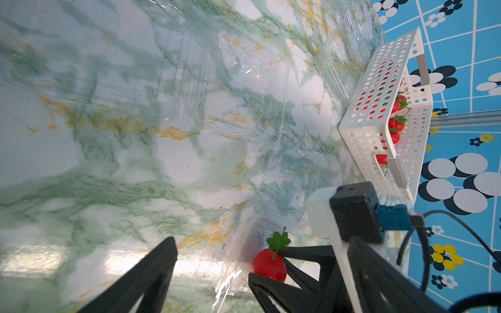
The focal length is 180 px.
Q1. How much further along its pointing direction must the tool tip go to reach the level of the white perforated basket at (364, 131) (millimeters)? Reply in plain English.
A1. The forward offset of the white perforated basket at (364, 131) from the gripper's fingertips along the tool axis is 210 mm.

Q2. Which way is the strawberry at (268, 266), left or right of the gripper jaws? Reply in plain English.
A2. The lateral correction needed for the strawberry at (268, 266) is to the right.

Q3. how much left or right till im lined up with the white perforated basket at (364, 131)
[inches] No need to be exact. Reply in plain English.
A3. The arm's lateral step to align the jaws with the white perforated basket at (364, 131) is 7 in right.

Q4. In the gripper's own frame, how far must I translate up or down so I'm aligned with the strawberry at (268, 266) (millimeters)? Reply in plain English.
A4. The gripper's vertical error to the strawberry at (268, 266), expressed in its own frame, is 106 mm down.

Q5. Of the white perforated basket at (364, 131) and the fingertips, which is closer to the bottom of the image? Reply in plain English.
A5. The fingertips are nearer the bottom of the image than the white perforated basket at (364, 131).

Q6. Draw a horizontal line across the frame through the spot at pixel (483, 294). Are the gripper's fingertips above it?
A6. Yes.

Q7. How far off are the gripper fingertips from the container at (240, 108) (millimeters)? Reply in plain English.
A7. Straight-line range from the fingertips to the container at (240, 108): 148 mm.

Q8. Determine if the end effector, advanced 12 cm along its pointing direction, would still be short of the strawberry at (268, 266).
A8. no

